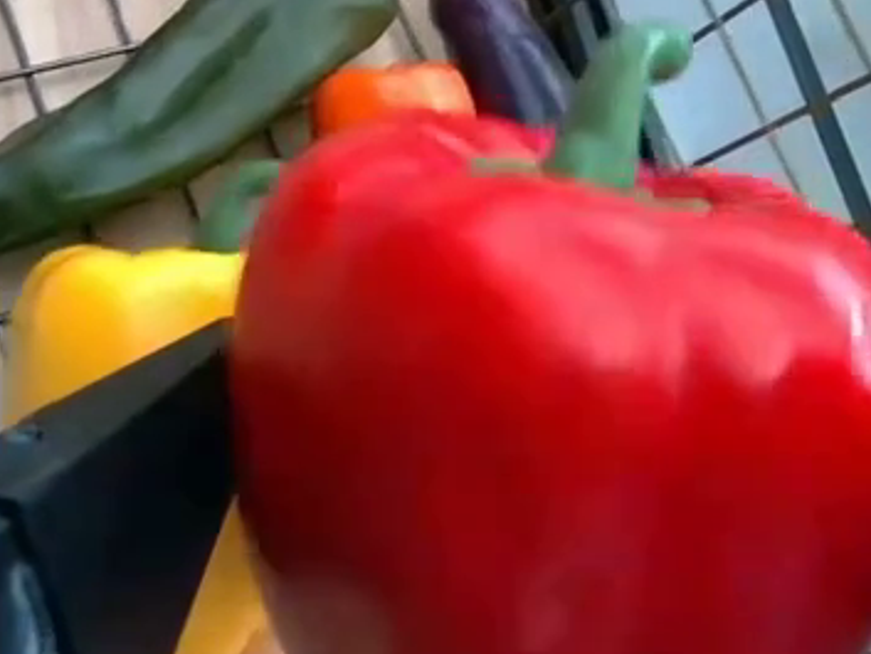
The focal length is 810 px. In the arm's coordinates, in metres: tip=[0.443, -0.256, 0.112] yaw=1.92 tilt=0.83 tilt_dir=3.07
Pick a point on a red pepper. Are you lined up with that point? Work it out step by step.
Red pepper: at (581, 351)
Going straight down, the gripper lands at: (530, 366)
Offset right in the picture ≈ -0.013 m (as if seen from straight overhead; perspective puts the point's pixel right of the landing spot)
Offset up in the picture ≈ -0.006 m
Picture right, in the arm's axes = (cos(yaw), sin(yaw)) = (cos(1.92), sin(1.92)) = (-0.342, 0.940)
Picture up, in the arm's axes = (-sin(yaw), cos(yaw)) = (-0.940, -0.342)
Move = offset right × picture right + offset up × picture up = -0.013 × (-0.342, 0.940) + (-0.006) × (-0.940, -0.342) = (0.010, -0.010) m
Goal = tip + move = (0.443, -0.256) + (0.010, -0.010) = (0.453, -0.266) m
Distance to move = √(0.010² + (-0.010)²) = 0.014 m
Lined up (within 0.02 m)? 0.014 < 0.02, so yes
